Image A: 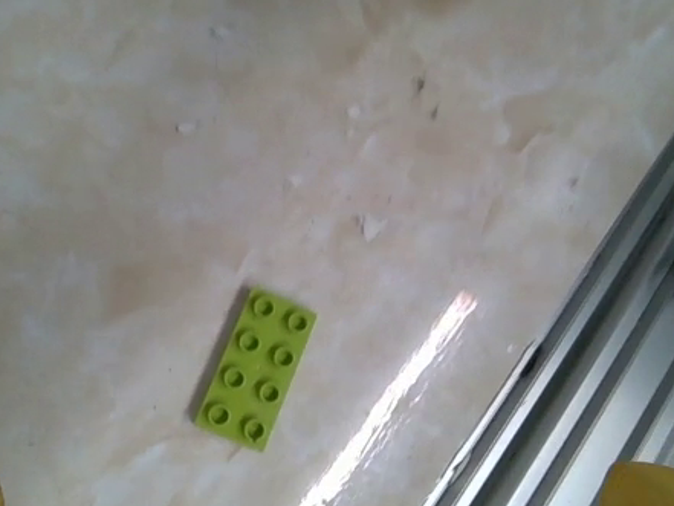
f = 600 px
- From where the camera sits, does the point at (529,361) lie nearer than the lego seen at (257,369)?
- Nope
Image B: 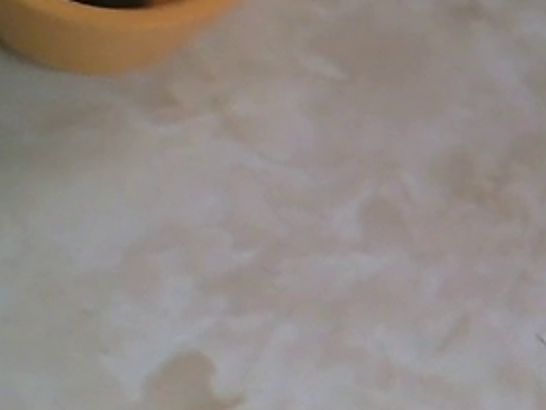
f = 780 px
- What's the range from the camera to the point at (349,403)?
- Around 28.4 cm
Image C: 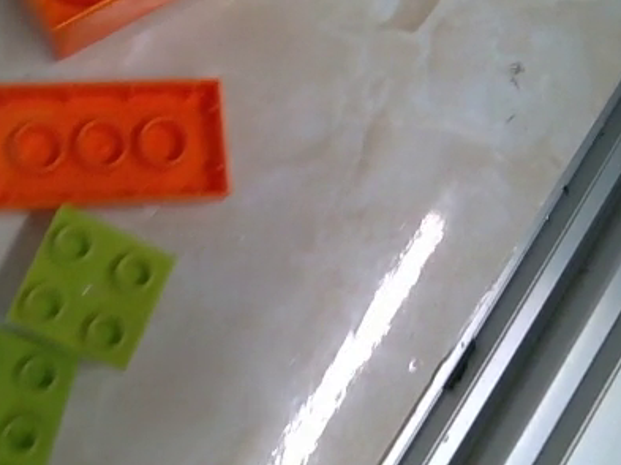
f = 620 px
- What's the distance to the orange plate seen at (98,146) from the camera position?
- Around 15.9 cm
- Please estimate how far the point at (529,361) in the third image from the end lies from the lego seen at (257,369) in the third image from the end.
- Around 14.1 cm
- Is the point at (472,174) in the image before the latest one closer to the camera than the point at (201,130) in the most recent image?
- Nope
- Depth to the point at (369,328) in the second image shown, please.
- Around 29.4 cm
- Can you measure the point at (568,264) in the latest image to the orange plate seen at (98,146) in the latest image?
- Around 15.2 cm
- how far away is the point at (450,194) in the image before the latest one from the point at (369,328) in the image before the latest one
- Around 7.0 cm
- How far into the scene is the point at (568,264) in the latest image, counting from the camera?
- Around 21.3 cm
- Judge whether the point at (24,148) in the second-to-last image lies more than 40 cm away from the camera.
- Nope
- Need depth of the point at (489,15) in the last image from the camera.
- Around 21.0 cm
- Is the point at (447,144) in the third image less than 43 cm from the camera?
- Yep
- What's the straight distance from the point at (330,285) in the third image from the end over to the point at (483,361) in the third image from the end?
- Around 8.6 cm
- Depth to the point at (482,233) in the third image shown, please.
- Around 20.2 cm
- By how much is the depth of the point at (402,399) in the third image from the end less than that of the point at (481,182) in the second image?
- 4.7 cm
